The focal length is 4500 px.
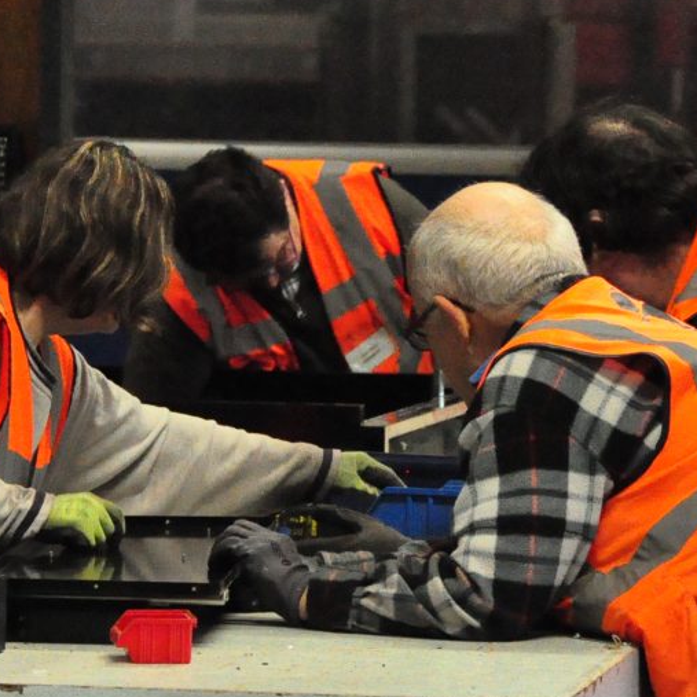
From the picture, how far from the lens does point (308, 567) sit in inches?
212

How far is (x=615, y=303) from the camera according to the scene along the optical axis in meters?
5.15

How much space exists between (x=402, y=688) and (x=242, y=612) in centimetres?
104

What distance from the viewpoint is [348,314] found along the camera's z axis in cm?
958

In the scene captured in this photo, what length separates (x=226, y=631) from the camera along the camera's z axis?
5300 mm

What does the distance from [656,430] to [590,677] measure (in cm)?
39

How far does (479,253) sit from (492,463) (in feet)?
1.28

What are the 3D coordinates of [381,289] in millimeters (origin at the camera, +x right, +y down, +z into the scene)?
(71, -127, 9659)

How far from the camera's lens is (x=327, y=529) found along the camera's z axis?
6.19 meters

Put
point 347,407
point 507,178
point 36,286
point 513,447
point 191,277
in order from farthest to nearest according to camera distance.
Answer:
1. point 507,178
2. point 191,277
3. point 347,407
4. point 36,286
5. point 513,447

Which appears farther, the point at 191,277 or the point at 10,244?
the point at 191,277

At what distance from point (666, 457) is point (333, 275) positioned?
469cm

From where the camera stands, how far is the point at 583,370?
4.91 meters

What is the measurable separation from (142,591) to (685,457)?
63 centimetres

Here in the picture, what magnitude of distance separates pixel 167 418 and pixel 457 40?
22.3 feet

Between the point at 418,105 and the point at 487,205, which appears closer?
the point at 487,205

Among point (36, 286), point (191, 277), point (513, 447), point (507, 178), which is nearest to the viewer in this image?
point (513, 447)

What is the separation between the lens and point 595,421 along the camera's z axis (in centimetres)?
490

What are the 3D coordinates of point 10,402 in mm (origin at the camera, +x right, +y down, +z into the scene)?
(-443, 70, 5894)

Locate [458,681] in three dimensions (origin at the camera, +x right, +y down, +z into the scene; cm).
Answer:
(11, 34, 462)

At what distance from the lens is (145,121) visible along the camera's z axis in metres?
13.5

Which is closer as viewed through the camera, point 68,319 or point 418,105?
point 68,319

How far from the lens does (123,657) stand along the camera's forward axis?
4.91 metres
